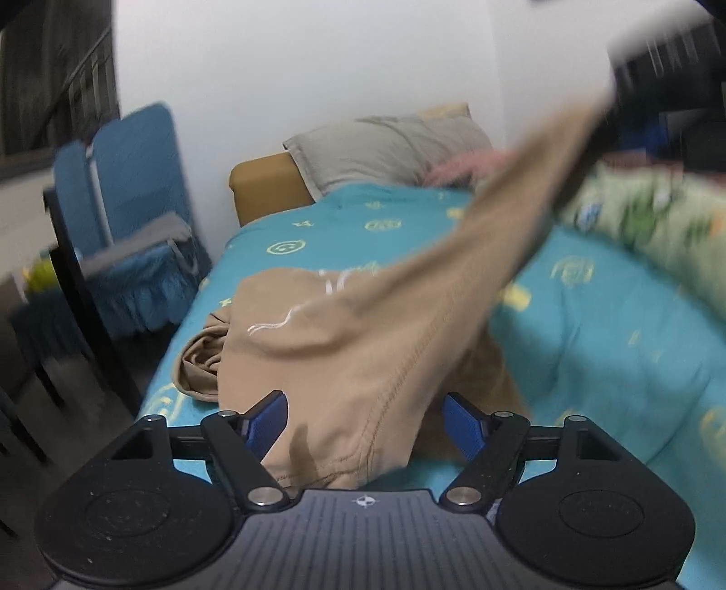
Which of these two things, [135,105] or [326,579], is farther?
[135,105]

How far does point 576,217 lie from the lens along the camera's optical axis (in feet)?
1.815

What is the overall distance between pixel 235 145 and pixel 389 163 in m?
0.557

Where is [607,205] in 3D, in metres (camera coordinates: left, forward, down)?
(-0.466, 0.508, -0.217)

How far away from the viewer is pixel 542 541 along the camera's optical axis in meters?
0.043

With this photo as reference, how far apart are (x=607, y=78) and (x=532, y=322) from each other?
859 millimetres

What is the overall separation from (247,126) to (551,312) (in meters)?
1.116

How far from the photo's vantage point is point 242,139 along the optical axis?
1.020m

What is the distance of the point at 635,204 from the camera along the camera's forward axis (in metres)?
0.435

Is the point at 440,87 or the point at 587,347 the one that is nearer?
the point at 587,347

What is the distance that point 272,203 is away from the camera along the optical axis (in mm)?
1000

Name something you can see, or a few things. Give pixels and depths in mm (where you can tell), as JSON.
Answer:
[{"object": "tan garment", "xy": [345, 359]}, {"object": "teal sheet", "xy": [590, 345], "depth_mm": 318}]

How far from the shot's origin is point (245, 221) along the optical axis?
1026mm

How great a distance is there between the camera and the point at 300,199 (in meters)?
0.998

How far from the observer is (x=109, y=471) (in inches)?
2.17

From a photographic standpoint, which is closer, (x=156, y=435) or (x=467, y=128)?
(x=156, y=435)

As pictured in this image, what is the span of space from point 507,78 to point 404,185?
712 mm

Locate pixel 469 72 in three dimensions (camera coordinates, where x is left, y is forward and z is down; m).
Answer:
(-0.402, 1.026, -0.959)
